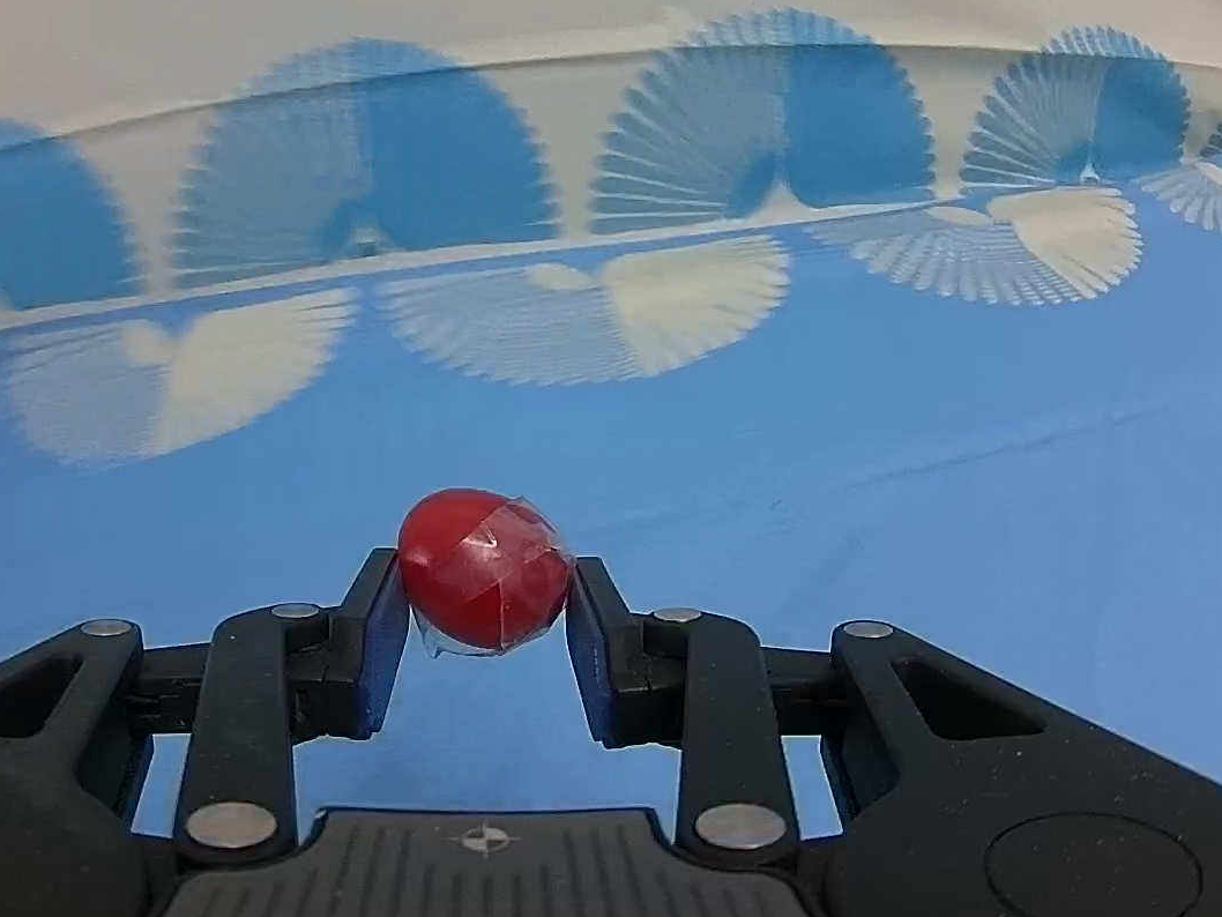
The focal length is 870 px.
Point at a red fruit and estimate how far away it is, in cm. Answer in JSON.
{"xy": [485, 569], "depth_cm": 13.1}
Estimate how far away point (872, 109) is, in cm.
58.7
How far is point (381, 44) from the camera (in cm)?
56.6
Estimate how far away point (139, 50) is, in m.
0.555
